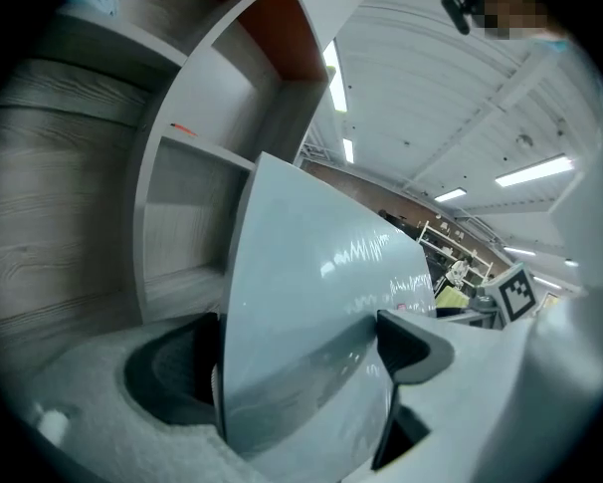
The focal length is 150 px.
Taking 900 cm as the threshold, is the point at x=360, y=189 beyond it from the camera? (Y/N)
N.
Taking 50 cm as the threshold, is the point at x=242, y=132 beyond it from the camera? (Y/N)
N.
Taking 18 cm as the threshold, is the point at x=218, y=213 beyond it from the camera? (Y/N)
Y.
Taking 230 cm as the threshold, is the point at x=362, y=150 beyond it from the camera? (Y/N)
Y.
